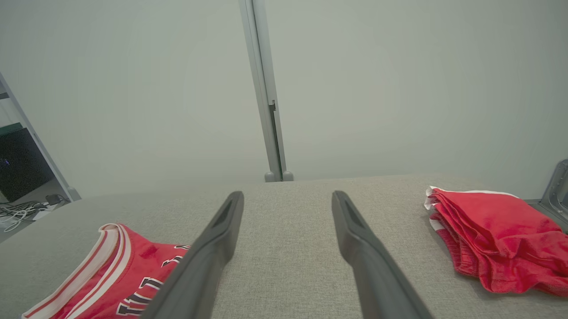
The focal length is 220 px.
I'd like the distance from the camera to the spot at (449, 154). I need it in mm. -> ~725 mm
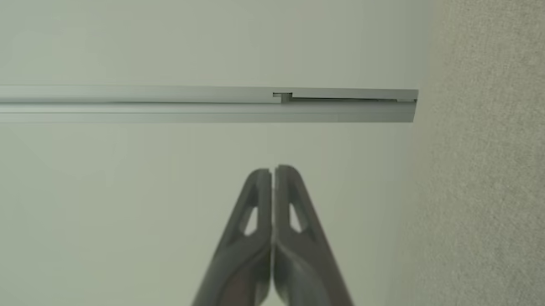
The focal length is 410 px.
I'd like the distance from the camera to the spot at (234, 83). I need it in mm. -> ~730 mm
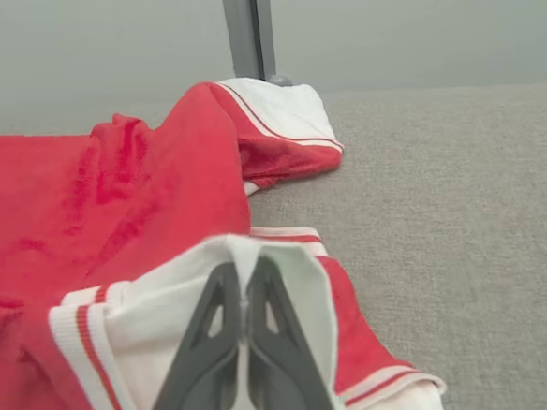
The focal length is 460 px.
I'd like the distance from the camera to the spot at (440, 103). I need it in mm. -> ~370 mm
